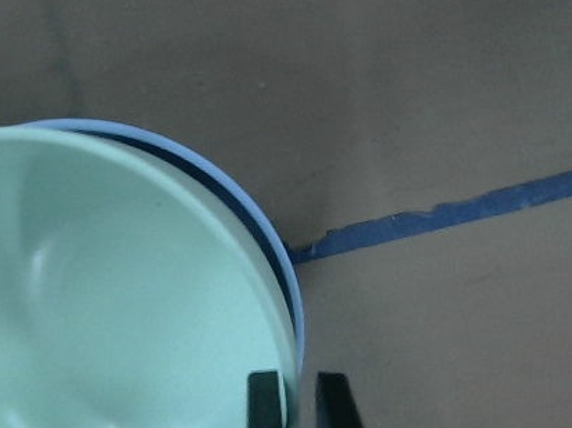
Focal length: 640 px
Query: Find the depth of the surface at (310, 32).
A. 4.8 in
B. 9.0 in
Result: B.
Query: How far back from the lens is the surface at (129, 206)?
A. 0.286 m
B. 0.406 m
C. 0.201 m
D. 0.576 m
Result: C.
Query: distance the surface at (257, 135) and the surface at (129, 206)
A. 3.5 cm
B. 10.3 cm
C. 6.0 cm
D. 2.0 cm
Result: C.
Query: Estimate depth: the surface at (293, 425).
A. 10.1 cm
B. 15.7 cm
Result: B.
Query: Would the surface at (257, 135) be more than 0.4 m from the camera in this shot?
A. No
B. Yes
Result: A.
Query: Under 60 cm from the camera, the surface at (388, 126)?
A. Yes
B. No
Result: A.
